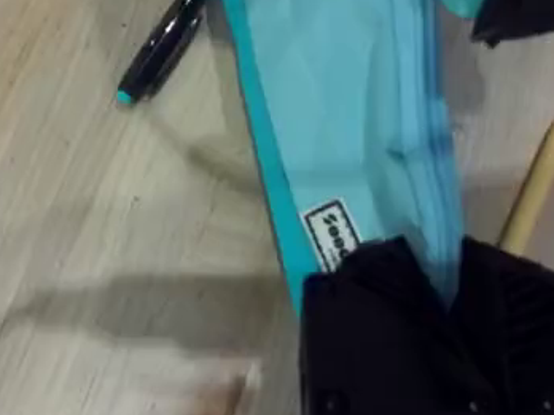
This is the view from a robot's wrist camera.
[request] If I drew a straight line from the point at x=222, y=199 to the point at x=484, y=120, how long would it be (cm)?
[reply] 13.6
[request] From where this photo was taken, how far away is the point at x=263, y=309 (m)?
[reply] 0.257
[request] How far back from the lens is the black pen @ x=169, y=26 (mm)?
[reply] 278
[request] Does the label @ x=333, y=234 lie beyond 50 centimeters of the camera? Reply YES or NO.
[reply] NO
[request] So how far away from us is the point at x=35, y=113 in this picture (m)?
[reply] 0.272
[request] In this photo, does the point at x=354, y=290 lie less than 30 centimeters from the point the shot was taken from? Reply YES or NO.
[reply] YES
